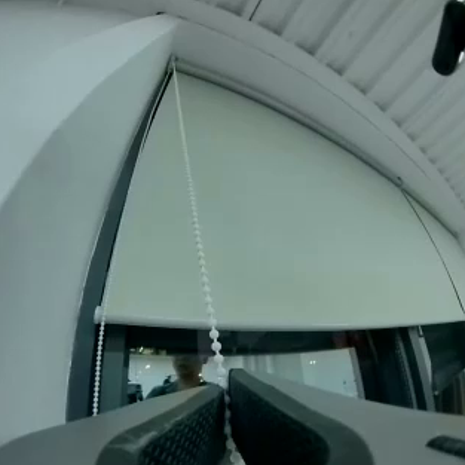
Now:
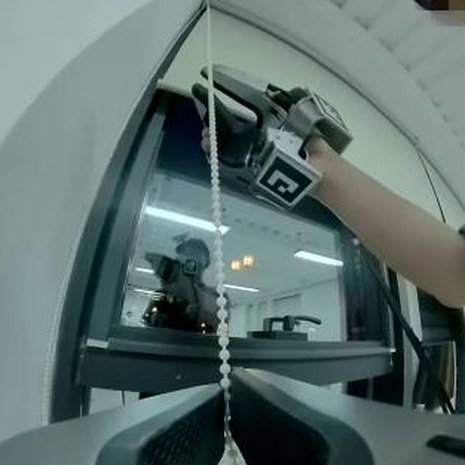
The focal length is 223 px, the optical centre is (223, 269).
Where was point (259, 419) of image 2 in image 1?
on the gripper
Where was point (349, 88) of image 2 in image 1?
[330, 143]
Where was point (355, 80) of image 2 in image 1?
[335, 134]
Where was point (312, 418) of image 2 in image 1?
on the gripper
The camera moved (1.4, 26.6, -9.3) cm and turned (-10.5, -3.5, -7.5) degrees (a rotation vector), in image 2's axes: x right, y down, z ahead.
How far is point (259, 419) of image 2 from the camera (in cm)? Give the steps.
Same point in image 1: it moves with the camera, so can't triangulate
Depth: about 8.1 cm
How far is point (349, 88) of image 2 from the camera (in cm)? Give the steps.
Same point in image 1: (330, 143)
Lens distortion: too large to triangulate
Depth: about 97.8 cm
